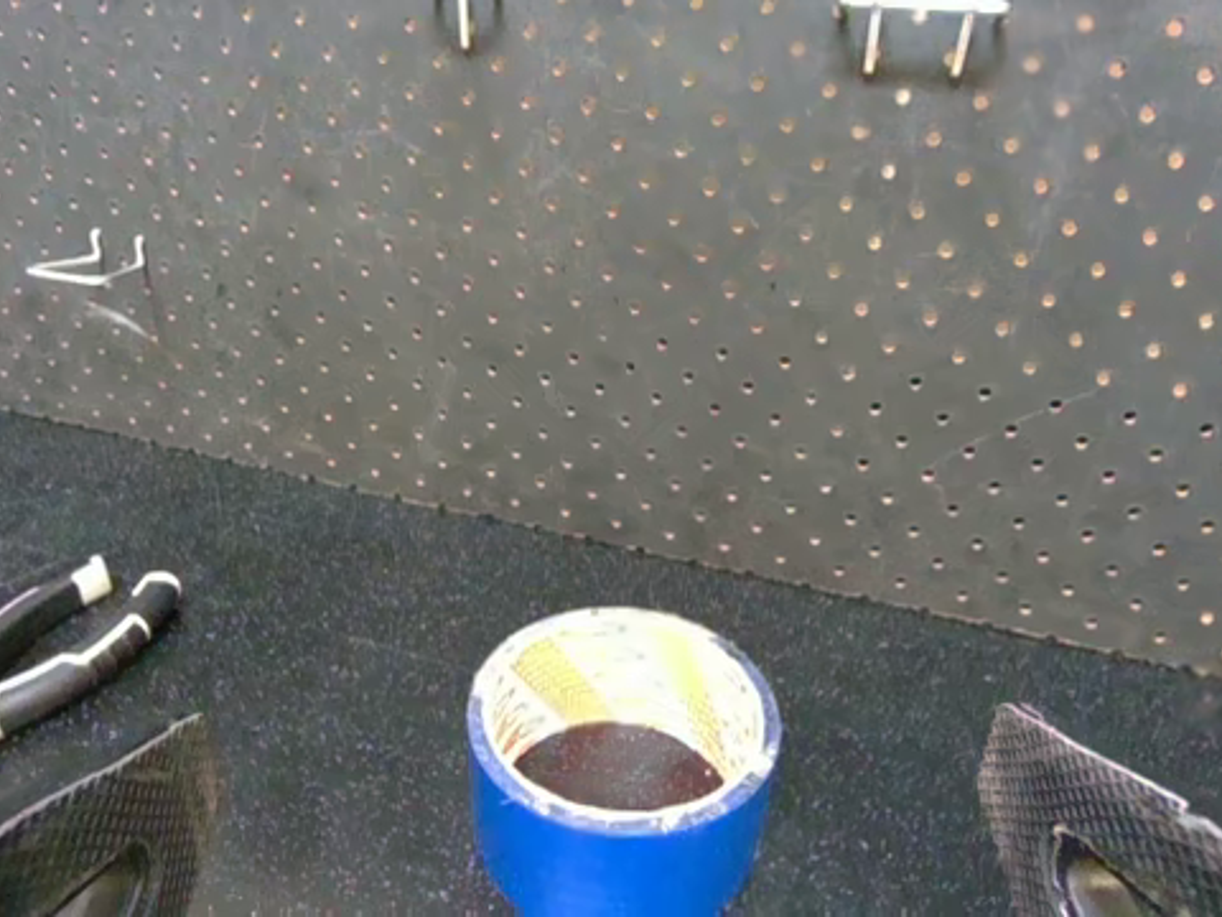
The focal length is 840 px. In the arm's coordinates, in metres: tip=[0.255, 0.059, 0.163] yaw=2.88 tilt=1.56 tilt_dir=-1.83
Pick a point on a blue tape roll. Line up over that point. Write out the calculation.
Blue tape roll: pixel (625, 760)
Spot straight below the gripper: below the image
Offset right in the image ≈ 0.014 m
Offset up in the image ≈ 0.133 m
Image right, in the arm's axes = (cos(yaw), sin(yaw)) = (cos(2.88), sin(2.88)) = (-0.966, 0.259)
Image up, in the arm's axes = (-sin(yaw), cos(yaw)) = (-0.259, -0.966)
Move = offset right · image right + offset up · image up = 0.014 · (-0.966, 0.259) + 0.133 · (-0.259, -0.966) = (-0.048, -0.125) m
New position = tip + move = (0.255, 0.059) + (-0.048, -0.125) = (0.207, -0.066) m
Length of the move = √((-0.048)² + (-0.125)²) = 0.134 m
Lined up to begin with (within 0.02 m)? 0.134 ≥ 0.02, so no
